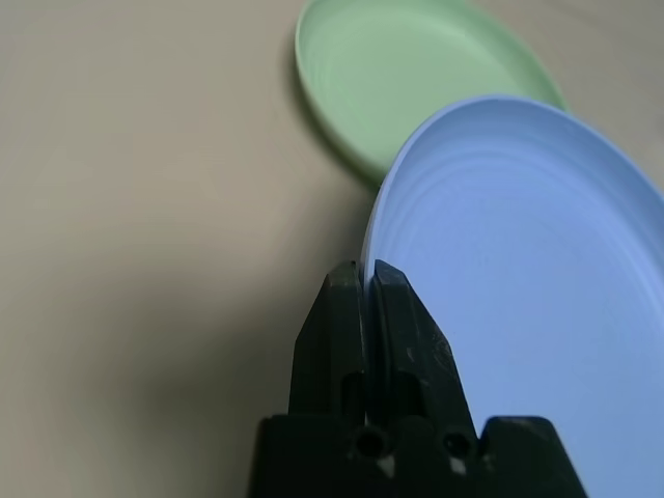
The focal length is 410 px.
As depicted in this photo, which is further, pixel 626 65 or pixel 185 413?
pixel 626 65

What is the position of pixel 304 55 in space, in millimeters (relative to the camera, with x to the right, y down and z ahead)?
(-16, -118, 247)

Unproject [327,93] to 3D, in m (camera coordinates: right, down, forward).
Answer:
(-0.002, -0.095, 0.247)

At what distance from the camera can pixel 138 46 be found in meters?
0.234

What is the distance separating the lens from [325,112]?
0.219 meters

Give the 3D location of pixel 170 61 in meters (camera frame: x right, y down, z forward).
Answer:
(-0.093, -0.109, 0.235)

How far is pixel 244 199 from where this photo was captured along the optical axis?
0.207 metres

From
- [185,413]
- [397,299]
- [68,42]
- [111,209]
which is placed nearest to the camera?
[397,299]

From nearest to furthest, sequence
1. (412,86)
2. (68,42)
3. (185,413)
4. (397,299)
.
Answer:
(397,299) < (185,413) < (68,42) < (412,86)

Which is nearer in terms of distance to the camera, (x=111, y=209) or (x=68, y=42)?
(x=111, y=209)

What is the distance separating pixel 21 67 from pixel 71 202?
8.5 cm

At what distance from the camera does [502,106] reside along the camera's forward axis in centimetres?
16.9

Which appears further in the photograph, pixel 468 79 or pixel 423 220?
pixel 468 79

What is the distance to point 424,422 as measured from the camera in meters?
0.063

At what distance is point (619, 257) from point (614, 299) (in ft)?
0.068

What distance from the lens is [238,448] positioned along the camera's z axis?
156mm

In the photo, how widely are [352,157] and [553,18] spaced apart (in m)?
0.336

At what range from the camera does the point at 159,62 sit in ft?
0.762

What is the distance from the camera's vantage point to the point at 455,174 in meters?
0.169

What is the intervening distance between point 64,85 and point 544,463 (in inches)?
9.91

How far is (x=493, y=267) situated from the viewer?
171 mm

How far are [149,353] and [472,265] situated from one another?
135 mm

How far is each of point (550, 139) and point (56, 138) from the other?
9.06 inches
